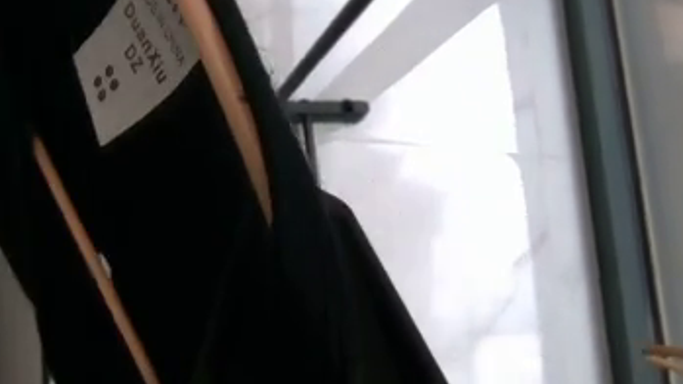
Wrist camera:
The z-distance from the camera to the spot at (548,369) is 1.30 m.
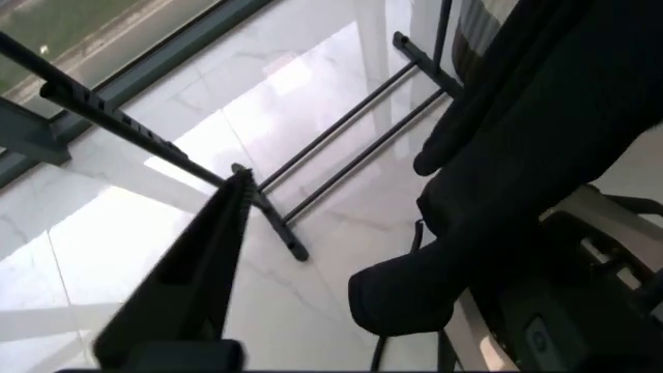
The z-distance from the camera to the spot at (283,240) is 1.01 m.
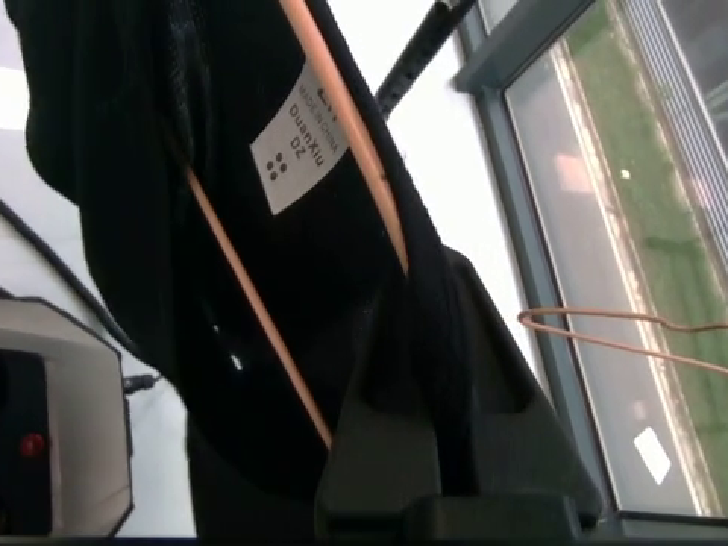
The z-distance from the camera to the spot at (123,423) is 0.77 m.
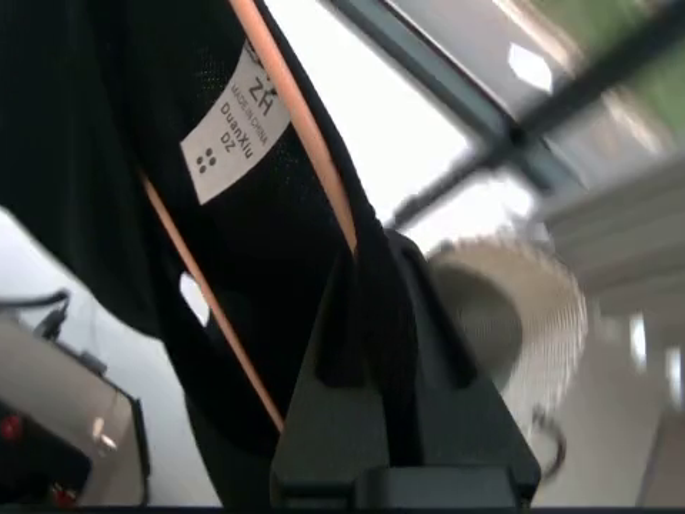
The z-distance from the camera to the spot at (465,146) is 1.34 m.
